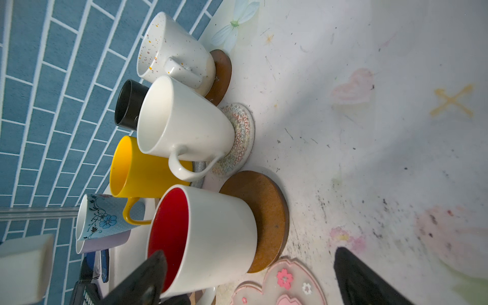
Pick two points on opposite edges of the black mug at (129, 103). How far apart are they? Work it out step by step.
Actual span ≈ 7.5 cm
Edges: (123, 126), (136, 82)
Span in pixels = sqrt((136 - 123)^2 + (126 - 82)^2) = 46 px
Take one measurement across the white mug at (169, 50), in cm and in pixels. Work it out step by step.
Actual span ≈ 11.8 cm
Edges: (141, 43), (214, 61)
Span in pixels = sqrt((214 - 141)^2 + (61 - 43)^2) = 75 px
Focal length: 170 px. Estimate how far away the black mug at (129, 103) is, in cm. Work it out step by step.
Depth = focal length * actual span / span in pixels = 170 * 7.5 / 46 = 27.7 cm
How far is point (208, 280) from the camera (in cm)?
14.1
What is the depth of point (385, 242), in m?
0.133
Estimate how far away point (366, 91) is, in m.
0.160
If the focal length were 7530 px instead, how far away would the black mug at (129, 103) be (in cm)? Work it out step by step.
Depth = focal length * actual span / span in pixels = 7530 * 7.5 / 46 = 1227.7 cm
